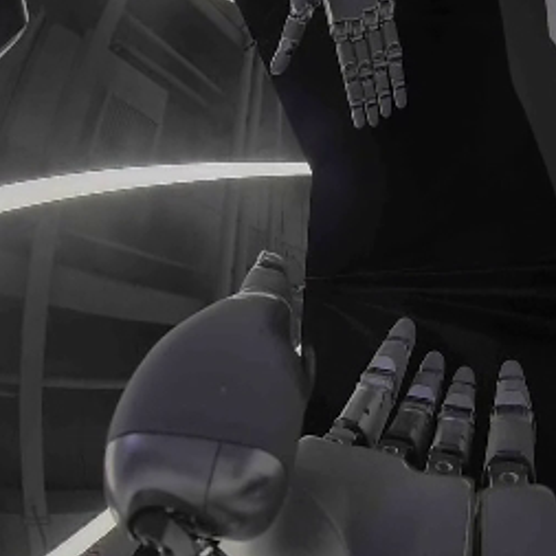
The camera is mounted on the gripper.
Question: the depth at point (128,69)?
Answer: 209.6 centimeters

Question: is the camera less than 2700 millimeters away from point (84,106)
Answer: Yep

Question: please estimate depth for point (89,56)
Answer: 185.5 centimeters

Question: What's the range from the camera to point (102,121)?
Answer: 199.2 centimeters

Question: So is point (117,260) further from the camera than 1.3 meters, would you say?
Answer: Yep

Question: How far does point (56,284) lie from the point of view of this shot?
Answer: 167.0 centimeters

